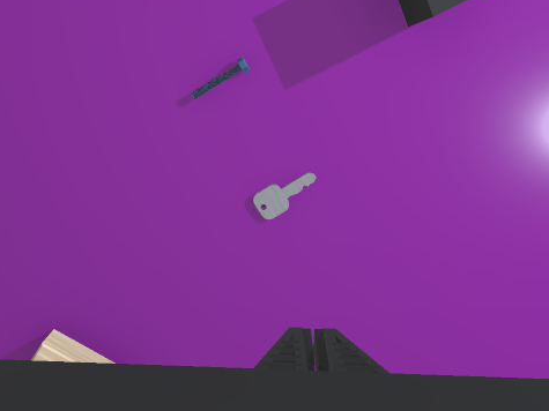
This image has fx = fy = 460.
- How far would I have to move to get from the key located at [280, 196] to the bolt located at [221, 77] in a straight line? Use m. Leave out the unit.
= 0.084
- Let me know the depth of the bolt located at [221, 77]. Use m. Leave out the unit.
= 0.279
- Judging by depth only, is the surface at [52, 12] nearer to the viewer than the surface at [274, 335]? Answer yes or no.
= Yes
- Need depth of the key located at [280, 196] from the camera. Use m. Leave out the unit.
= 0.302
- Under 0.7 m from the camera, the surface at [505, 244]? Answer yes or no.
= Yes
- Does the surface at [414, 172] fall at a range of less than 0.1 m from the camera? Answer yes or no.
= No
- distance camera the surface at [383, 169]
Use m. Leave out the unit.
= 0.302
